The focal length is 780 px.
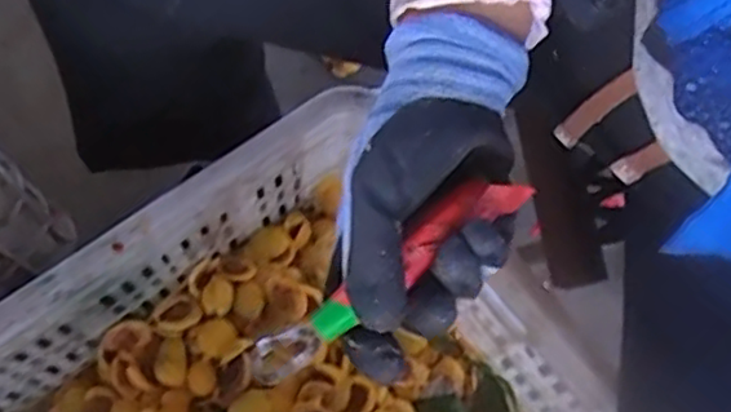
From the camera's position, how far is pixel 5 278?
73.5 centimetres

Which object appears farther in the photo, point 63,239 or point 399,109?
point 63,239

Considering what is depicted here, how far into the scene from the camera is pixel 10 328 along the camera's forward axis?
0.514 m

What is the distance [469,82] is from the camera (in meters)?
0.360

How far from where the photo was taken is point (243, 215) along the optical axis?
62.8 cm

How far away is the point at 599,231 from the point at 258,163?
0.796 feet

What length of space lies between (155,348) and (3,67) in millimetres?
409

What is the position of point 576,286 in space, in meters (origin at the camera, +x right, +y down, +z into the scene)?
(0.141, 0.053, 0.526)

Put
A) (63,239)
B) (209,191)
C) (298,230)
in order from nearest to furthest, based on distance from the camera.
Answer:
1. (209,191)
2. (298,230)
3. (63,239)

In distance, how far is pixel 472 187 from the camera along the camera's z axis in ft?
1.171

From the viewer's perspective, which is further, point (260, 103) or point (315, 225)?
point (315, 225)

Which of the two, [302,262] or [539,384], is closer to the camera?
[539,384]

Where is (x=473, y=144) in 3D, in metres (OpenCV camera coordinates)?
(0.049, -0.028, 0.356)

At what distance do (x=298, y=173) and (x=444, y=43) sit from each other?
30.3cm

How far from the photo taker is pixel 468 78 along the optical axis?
0.360m

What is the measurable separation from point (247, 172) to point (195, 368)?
183mm

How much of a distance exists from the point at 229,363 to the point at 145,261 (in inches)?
4.54

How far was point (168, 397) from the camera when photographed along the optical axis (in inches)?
25.35

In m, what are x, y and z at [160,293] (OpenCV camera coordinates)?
(-0.169, 0.072, 0.642)

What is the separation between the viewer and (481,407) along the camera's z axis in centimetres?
68.7

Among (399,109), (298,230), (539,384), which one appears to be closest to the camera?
(399,109)

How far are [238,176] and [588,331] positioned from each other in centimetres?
26.4

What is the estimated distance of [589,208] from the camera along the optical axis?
533 mm
